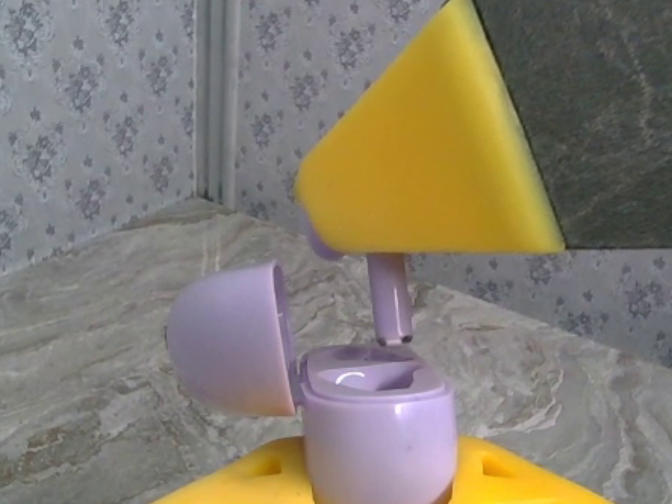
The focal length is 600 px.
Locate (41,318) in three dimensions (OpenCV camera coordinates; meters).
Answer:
(-0.269, 0.061, 0.556)

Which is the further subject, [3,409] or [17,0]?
[17,0]

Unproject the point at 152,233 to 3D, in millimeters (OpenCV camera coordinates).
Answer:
(-219, -22, 724)

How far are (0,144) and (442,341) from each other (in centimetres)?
47.5

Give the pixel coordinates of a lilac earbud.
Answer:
(389,300)

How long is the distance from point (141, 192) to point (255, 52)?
235mm

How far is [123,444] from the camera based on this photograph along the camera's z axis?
1.428ft

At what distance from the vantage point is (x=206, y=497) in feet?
0.233

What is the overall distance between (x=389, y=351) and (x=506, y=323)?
0.569m

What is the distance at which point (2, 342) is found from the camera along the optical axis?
52.2cm

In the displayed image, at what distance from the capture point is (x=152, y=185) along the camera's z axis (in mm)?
794

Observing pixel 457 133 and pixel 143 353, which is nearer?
pixel 457 133

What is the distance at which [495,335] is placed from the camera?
1.995 ft

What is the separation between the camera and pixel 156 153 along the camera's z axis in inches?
30.91

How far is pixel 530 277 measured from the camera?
0.705 meters

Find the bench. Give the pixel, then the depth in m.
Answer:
[29,348], 0.517 m

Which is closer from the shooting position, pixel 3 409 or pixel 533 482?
pixel 533 482

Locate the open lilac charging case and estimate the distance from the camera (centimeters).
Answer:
(376, 474), 7.0 centimeters

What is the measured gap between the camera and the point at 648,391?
0.550m

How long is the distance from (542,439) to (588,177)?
46.3 cm
